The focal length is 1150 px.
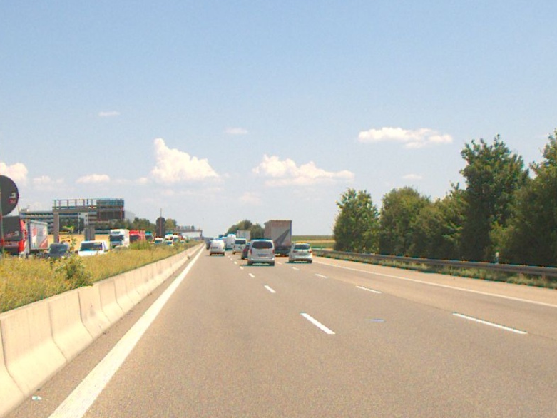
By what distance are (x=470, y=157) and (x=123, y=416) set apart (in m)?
63.9

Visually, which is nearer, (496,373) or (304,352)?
(496,373)

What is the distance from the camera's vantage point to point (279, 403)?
11.4 meters

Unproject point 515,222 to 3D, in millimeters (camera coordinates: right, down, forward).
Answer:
(12484, 727, 61333)

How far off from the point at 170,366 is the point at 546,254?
1790 inches

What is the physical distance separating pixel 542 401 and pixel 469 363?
3669 millimetres

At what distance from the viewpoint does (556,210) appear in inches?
2155

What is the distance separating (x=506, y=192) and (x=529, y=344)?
52.6 m

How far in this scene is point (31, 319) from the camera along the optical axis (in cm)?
1301

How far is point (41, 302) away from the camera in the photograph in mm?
14111

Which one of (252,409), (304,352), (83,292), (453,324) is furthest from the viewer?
(453,324)

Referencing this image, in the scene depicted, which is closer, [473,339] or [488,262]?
[473,339]

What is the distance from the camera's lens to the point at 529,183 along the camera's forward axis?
6127cm

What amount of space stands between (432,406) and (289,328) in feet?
34.4

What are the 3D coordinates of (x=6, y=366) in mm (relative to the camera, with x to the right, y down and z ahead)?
(-2670, 1478, 11199)

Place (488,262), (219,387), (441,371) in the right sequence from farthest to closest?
(488,262) > (441,371) > (219,387)

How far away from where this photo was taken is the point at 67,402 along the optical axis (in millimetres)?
11210

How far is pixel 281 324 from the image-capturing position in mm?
22808

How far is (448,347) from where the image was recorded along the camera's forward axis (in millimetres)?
18099

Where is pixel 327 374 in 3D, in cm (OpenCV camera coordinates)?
(61, 194, 1419)

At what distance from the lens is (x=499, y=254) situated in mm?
63078

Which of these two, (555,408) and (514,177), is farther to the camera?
(514,177)

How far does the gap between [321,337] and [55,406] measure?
948 centimetres
